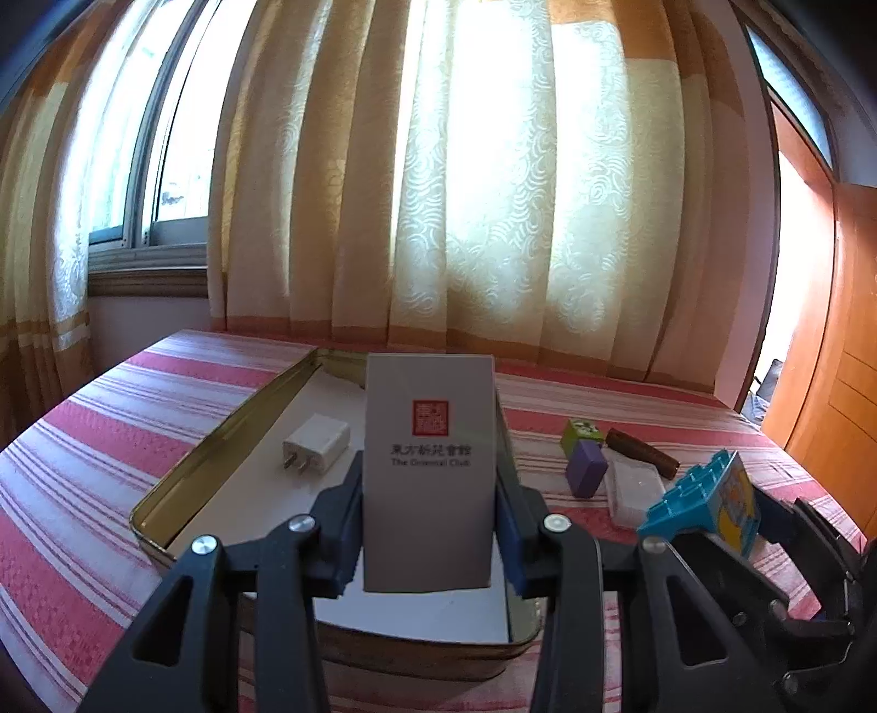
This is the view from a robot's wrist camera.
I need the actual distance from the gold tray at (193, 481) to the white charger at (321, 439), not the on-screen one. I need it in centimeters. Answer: roughly 10.3 centimeters
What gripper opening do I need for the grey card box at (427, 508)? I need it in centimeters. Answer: roughly 3.9 centimeters
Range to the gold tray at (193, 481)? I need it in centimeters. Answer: roughly 15.8 centimeters
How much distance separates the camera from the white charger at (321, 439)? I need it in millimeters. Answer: roughly 240 millimeters
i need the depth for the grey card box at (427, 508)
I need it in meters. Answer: roughly 0.093 meters
